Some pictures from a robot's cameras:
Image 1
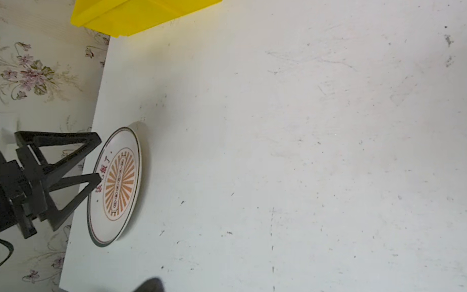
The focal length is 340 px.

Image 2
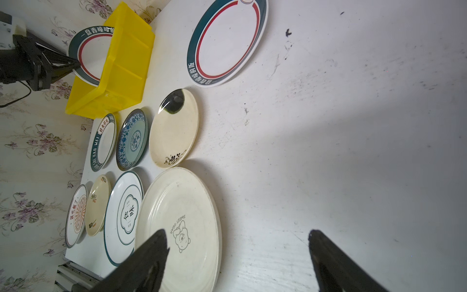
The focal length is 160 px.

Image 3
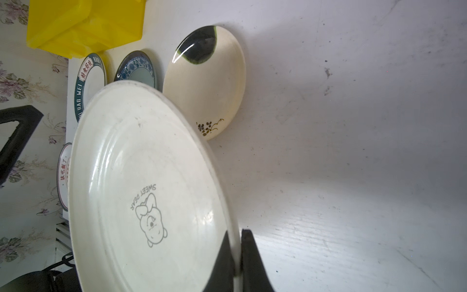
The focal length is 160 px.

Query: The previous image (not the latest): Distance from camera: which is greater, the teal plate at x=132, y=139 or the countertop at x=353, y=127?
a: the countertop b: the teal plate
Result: b
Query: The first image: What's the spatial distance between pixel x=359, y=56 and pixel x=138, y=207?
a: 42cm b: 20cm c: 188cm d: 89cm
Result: a
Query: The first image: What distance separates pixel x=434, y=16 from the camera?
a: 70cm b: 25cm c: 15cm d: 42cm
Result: b
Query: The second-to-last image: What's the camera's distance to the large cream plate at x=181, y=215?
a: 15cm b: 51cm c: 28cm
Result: c
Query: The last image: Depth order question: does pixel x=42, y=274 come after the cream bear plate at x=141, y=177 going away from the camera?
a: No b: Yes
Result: b
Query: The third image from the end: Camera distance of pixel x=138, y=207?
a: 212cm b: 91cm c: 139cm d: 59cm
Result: d
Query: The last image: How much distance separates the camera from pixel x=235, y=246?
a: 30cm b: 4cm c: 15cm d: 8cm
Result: d
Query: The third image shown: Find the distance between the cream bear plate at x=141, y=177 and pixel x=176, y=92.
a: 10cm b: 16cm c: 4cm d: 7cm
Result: b
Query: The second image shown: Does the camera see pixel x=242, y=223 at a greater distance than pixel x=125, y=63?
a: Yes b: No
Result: b
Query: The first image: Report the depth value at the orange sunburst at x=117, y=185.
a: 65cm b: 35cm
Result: a
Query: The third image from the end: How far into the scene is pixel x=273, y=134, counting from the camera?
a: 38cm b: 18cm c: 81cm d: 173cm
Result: a
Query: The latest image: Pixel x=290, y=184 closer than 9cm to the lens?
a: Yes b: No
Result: b
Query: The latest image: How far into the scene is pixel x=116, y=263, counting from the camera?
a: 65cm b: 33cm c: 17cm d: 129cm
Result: c
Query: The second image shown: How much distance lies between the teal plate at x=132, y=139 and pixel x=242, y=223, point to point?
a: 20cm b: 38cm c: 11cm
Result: b
